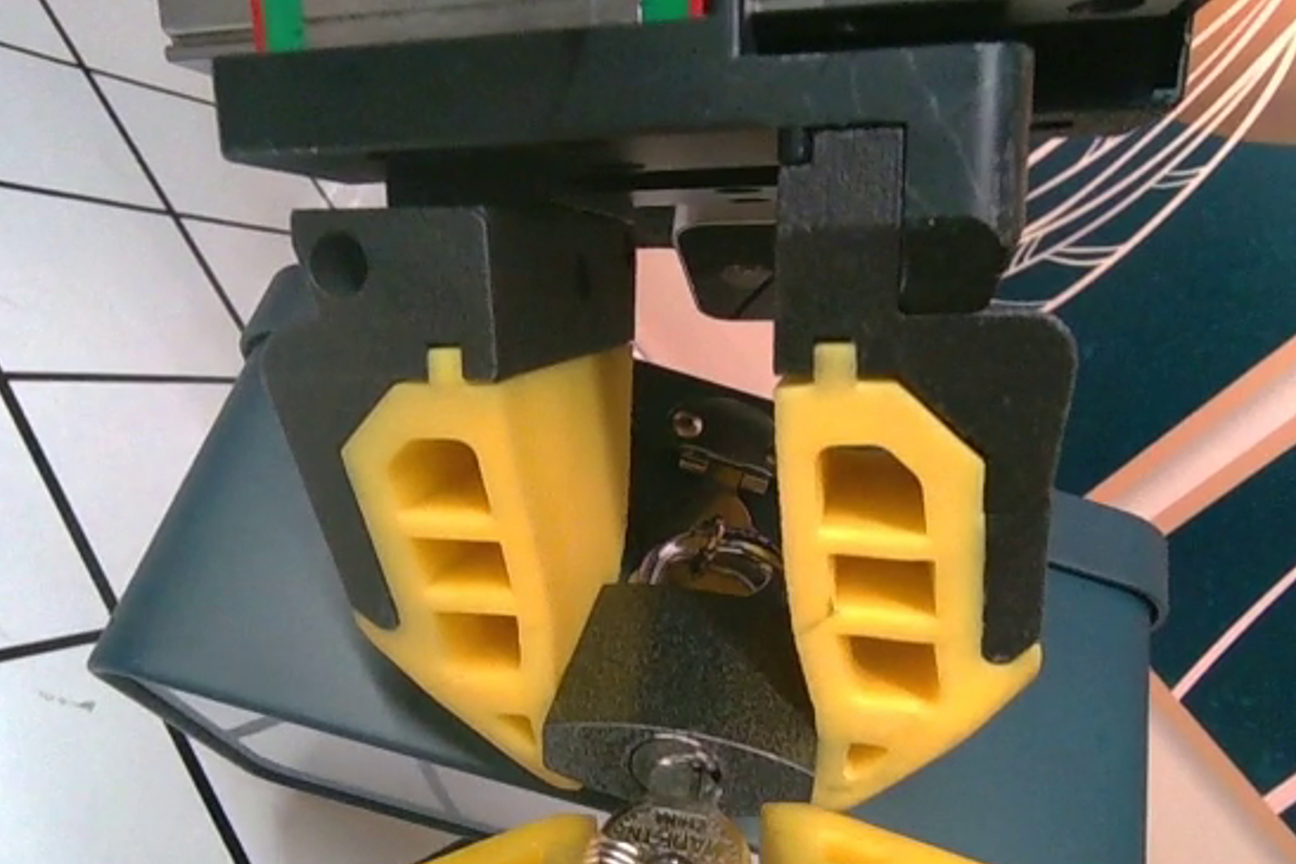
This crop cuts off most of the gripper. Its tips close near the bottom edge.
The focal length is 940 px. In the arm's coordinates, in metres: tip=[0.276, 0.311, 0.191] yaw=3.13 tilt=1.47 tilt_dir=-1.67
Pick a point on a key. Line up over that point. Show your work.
Key: at (664, 843)
Spot straight below the gripper: (678, 856)
Error right in the image ≈ -0.003 m
Error up in the image ≈ -0.001 m
Image right, in the arm's axes = (cos(yaw), sin(yaw)) = (cos(3.13), sin(3.13)) = (-1.000, 0.012)
Image up, in the arm's axes = (-sin(yaw), cos(yaw)) = (-0.012, -1.000)
Move = error right × image right + error up × image up = -0.003 × (-1.000, 0.012) + (-0.001) × (-0.012, -1.000) = (0.003, 0.001) m
Target = tip + move = (0.276, 0.311) + (0.003, 0.001) = (0.279, 0.312) m
Length of the move = √(0.003² + 0.001²) = 0.003 m
Lined up to begin with (within 0.02 m)? 0.003 < 0.02, so yes
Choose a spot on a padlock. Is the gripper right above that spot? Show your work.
Padlock: at (678, 706)
Spot straight below the gripper: (678, 856)
Error right in the image ≈ -0.001 m
Error up in the image ≈ 0.017 m
Image right, in the arm's axes = (cos(yaw), sin(yaw)) = (cos(3.13), sin(3.13)) = (-1.000, 0.012)
Image up, in the arm's axes = (-sin(yaw), cos(yaw)) = (-0.012, -1.000)
Move = error right × image right + error up × image up = -0.001 × (-1.000, 0.012) + 0.017 × (-0.012, -1.000) = (0.001, -0.017) m
Target = tip + move = (0.276, 0.311) + (0.001, -0.017) = (0.277, 0.294) m
Length of the move = √(0.001² + (-0.017)²) = 0.017 m
Lined up (within 0.02 m)? 0.017 < 0.02, so yes
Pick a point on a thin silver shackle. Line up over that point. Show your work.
Thin silver shackle: at (711, 564)
Spot straight below the gripper: (678, 856)
Error right in the image ≈ 0.006 m
Error up in the image ≈ 0.052 m
Image right, in the arm's axes = (cos(yaw), sin(yaw)) = (cos(3.13), sin(3.13)) = (-1.000, 0.012)
Image up, in the arm's axes = (-sin(yaw), cos(yaw)) = (-0.012, -1.000)
Move = error right × image right + error up × image up = 0.006 × (-1.000, 0.012) + 0.052 × (-0.012, -1.000) = (-0.007, -0.052) m
Target = tip + move = (0.276, 0.311) + (-0.007, -0.052) = (0.269, 0.259) m
Length of the move = √((-0.007)² + (-0.052)²) = 0.052 m
Lined up to begin with (within 0.02 m)? 0.052 ≥ 0.02, so no
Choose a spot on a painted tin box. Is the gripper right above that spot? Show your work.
Painted tin box: at (188, 611)
Spot straight below the gripper: (678, 856)
Error right in the image ≈ -0.051 m
Error up in the image ≈ 0.046 m
Image right, in the arm's axes = (cos(yaw), sin(yaw)) = (cos(3.13), sin(3.13)) = (-1.000, 0.012)
Image up, in the arm's axes = (-sin(yaw), cos(yaw)) = (-0.012, -1.000)
Move = error right × image right + error up × image up = -0.051 × (-1.000, 0.012) + 0.046 × (-0.012, -1.000) = (0.050, -0.047) m
Target = tip + move = (0.276, 0.311) + (0.050, -0.047) = (0.326, 0.264) m
Length of the move = √(0.050² + (-0.047)²) = 0.069 m
Lined up (within 0.02 m)? 0.069 ≥ 0.02, so no
